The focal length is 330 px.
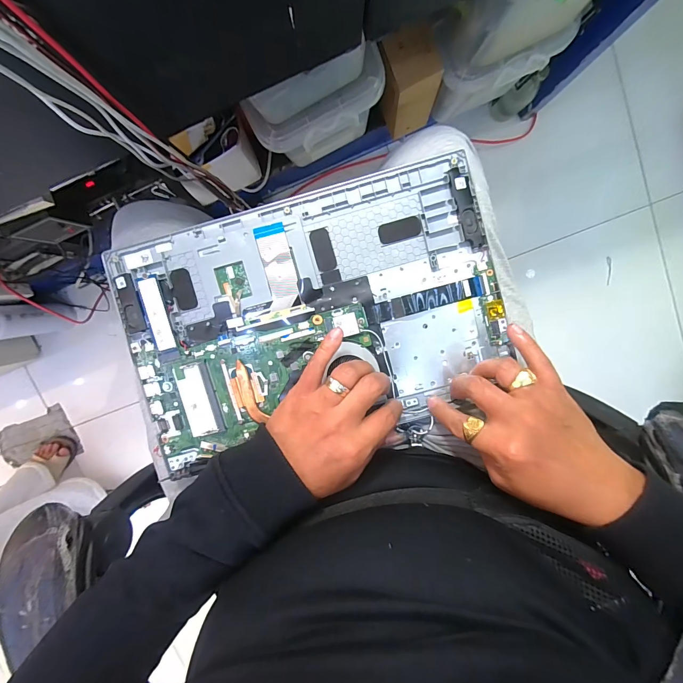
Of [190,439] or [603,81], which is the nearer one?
[190,439]

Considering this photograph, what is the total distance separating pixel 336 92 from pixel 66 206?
550 mm

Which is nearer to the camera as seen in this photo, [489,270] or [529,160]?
[489,270]

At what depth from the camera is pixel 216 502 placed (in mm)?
246

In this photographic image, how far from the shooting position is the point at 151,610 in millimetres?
238

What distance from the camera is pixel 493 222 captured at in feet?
1.152

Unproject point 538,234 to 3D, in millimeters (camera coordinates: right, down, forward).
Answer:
(581, -315, 986)

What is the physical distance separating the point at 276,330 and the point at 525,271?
98.8 cm

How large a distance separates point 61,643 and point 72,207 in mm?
711

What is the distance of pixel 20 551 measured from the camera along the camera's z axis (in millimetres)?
298

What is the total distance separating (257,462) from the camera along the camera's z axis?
265mm

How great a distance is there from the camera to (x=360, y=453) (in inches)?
10.47

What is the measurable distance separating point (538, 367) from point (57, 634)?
0.422m

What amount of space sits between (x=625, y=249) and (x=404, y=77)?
788mm

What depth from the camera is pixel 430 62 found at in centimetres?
57.0

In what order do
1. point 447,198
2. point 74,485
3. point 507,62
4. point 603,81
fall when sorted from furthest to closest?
point 74,485, point 603,81, point 507,62, point 447,198

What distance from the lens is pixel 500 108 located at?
0.840 m

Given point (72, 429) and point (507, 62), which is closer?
point (507, 62)

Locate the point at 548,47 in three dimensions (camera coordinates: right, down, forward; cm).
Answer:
(34.8, -49.5, 56.2)

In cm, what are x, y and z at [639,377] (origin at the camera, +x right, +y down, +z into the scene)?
(90.3, 11.1, 101.3)

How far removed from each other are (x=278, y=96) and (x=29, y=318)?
0.845m

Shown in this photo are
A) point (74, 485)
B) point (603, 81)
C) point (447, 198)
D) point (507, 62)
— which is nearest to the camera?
point (447, 198)

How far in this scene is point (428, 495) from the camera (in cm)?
30.2
